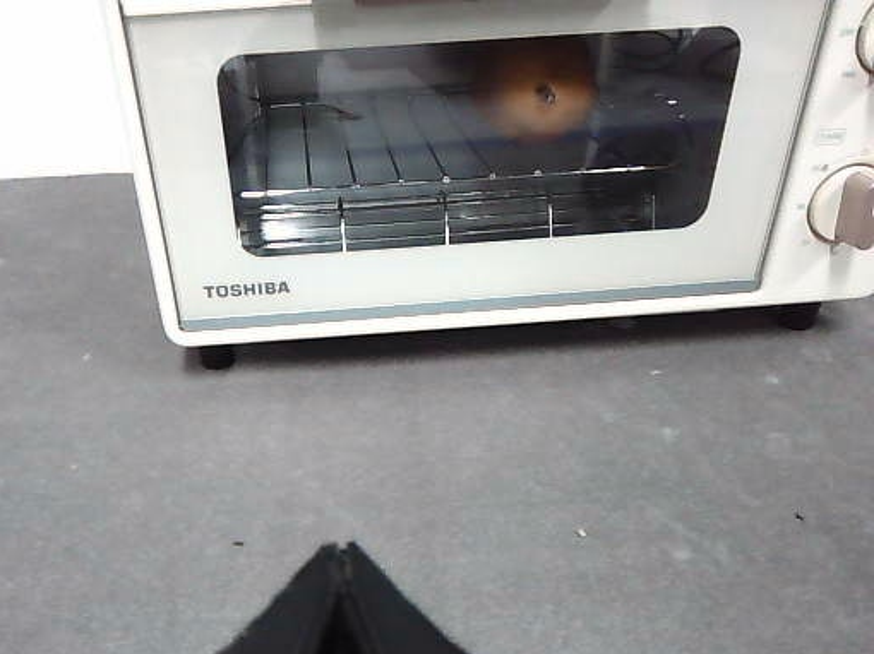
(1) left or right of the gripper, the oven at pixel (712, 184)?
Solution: right
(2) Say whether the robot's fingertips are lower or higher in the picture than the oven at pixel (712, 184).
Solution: lower
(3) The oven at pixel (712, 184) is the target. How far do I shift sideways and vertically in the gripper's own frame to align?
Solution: 17.1 cm to the right and 4.3 cm up
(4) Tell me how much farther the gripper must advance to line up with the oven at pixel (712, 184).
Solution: 26.9 cm
